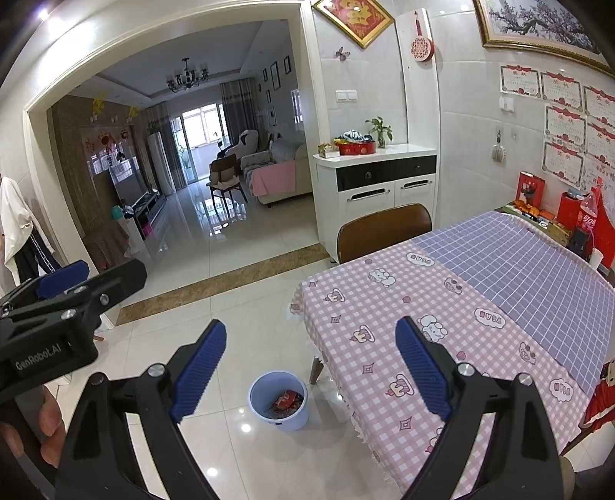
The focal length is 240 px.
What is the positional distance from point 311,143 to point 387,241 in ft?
3.779

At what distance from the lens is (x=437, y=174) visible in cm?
157.2

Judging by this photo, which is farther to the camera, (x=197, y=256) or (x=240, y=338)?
(x=197, y=256)

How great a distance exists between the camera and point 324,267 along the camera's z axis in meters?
1.872

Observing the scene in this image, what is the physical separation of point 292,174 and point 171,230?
2001 millimetres

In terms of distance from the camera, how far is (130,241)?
2.656 metres

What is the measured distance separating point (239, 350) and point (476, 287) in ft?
4.222

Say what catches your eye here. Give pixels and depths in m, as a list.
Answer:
- pale blue bucket (279, 400): 0.957 m
- brown chair (384, 229): 0.829 m

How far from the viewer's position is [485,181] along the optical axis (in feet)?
3.914

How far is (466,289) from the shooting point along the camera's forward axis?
0.560 meters

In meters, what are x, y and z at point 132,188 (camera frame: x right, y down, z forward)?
(-3.344, -1.305, 3.425)

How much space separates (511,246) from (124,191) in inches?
187.64

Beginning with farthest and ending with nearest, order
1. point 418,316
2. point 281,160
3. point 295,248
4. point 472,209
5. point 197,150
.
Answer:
point 197,150 > point 281,160 > point 295,248 > point 472,209 > point 418,316

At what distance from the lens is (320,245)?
2.205m

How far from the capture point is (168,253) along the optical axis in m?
2.542

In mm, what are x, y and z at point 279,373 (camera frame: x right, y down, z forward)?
(-131, 501, 933)

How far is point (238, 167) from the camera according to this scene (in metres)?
3.952

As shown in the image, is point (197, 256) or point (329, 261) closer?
point (329, 261)
